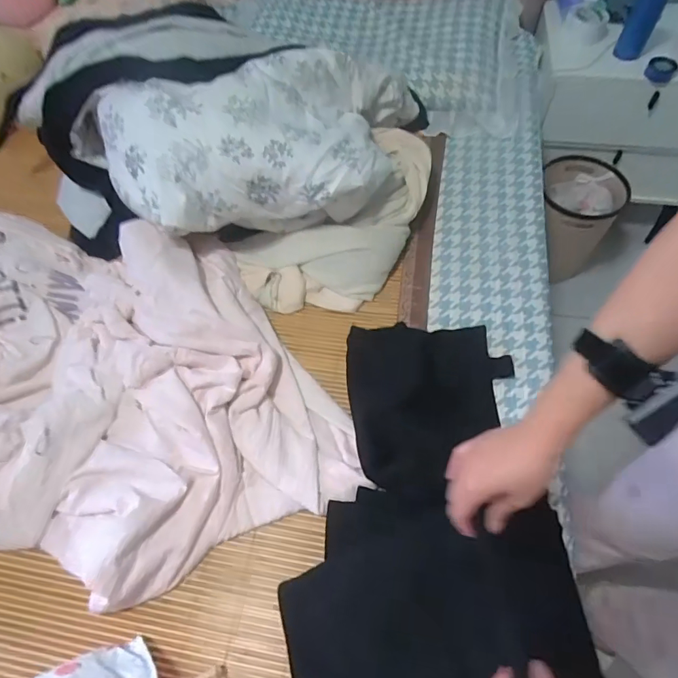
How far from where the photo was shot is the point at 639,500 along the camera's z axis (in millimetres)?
608

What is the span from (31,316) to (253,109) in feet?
1.781

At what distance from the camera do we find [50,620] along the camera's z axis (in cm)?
62.2

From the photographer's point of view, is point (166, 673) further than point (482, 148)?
No

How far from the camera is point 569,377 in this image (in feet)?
1.325

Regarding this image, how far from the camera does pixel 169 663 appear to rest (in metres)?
0.584

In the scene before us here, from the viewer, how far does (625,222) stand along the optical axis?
62.63 inches

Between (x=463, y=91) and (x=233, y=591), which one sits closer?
(x=233, y=591)

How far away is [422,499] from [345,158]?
0.563 m

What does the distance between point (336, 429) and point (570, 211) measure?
0.947 metres

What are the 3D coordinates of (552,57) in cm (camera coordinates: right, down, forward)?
(57.2, -75.3, 124.2)

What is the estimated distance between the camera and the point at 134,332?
796mm

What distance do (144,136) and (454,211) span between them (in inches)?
23.84

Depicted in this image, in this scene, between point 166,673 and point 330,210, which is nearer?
point 166,673

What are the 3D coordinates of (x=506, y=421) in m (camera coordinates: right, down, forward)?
(0.261, 0.129, 0.725)

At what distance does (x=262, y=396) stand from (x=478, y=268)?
1.558ft

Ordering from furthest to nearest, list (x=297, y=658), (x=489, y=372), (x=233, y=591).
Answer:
(x=489, y=372) → (x=233, y=591) → (x=297, y=658)

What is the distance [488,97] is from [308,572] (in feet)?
3.429

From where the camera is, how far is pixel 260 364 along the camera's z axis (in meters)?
0.752

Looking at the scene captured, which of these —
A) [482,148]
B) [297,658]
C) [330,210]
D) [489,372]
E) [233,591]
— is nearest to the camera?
[297,658]

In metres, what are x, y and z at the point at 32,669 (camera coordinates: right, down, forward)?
(-0.395, 0.426, 0.597)

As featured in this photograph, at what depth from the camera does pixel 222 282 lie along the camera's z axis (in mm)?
820

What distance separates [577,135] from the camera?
49.66 inches
